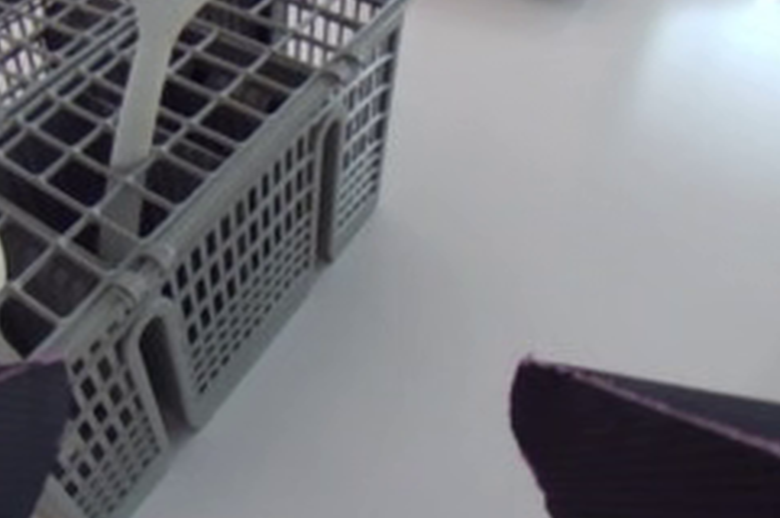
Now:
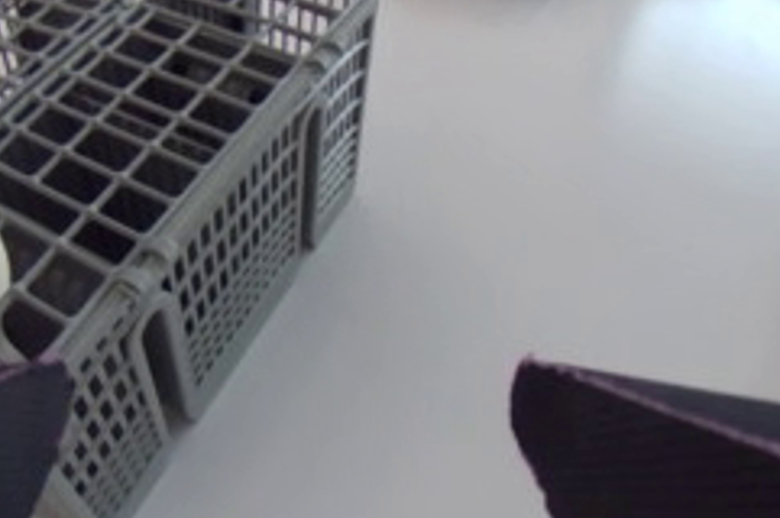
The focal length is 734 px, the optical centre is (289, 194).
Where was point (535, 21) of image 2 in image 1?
[564, 30]
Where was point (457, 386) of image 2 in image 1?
[478, 396]
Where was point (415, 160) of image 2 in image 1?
[439, 168]
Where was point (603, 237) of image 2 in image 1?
[626, 248]
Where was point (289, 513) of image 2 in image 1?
out of view
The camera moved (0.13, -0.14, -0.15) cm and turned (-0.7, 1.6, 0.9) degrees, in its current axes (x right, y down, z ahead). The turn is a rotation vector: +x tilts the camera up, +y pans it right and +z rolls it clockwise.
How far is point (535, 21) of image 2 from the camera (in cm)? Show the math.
Same point in image 1: (564, 30)
Lens distortion: too large to triangulate
Depth ≈ 46.6 cm
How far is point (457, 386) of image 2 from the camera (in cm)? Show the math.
Same point in image 1: (478, 396)
Lens distortion: too large to triangulate
Depth ≈ 28.7 cm
